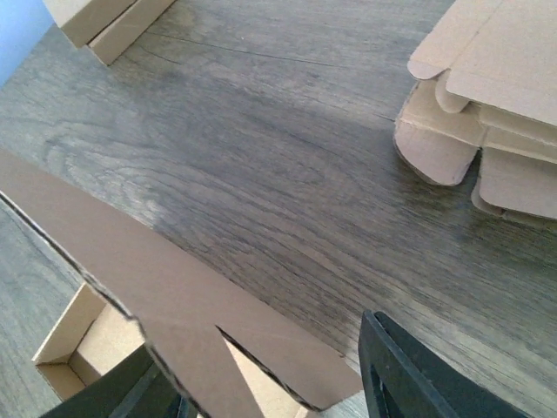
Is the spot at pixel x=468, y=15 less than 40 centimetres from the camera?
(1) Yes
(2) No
1
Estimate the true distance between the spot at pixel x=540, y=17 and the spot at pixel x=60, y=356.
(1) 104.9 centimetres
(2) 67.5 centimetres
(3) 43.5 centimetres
3
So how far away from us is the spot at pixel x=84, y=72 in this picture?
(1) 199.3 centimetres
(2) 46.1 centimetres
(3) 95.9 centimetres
2
